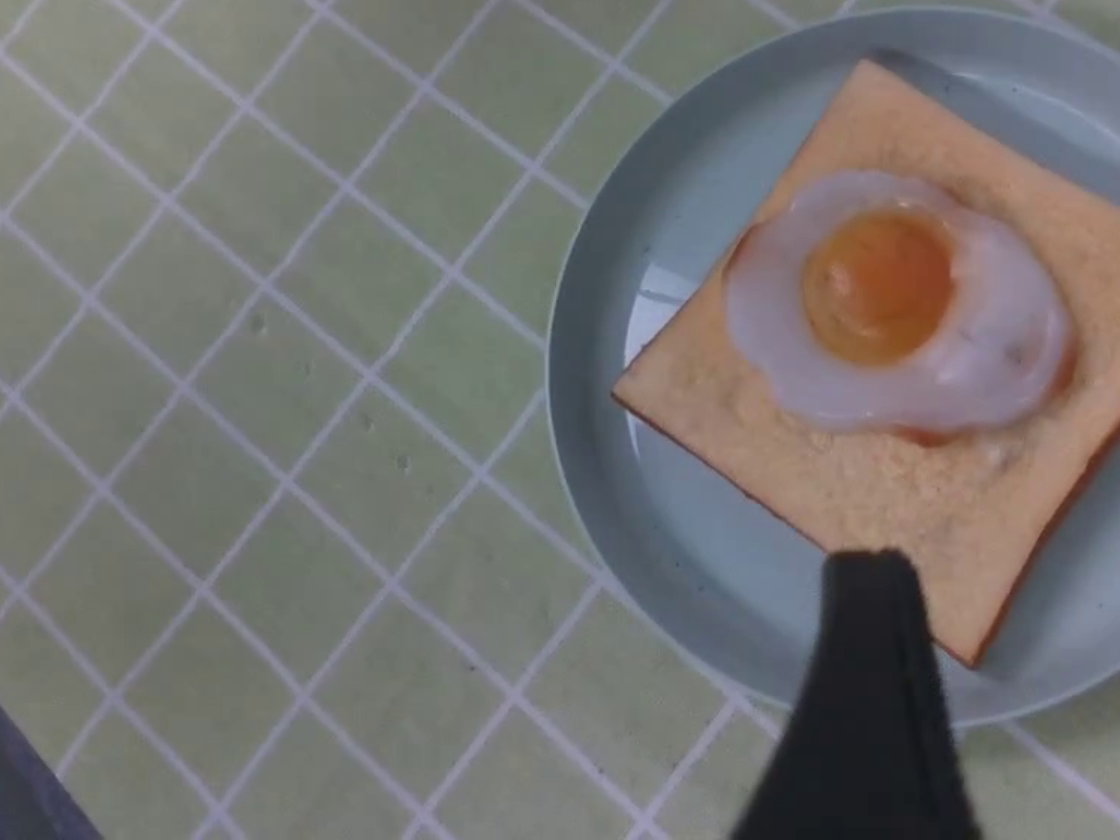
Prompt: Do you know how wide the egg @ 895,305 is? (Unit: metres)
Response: The egg @ 895,305: about 0.09 metres.

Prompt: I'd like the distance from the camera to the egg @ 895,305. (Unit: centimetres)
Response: The depth is 34 centimetres.

